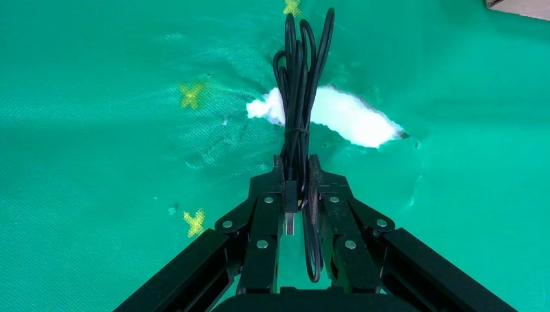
Query: Tell me how far into the scene the point at (152, 119) sits, measured from the camera.
A) 162mm B) 98mm
Result: A)
Query: Depth reading at the point at (78, 207)?
A) 244mm B) 155mm
Result: B)
Query: Find the depth of the point at (59, 248).
A) 100mm B) 235mm C) 65mm D) 153mm
Result: D)
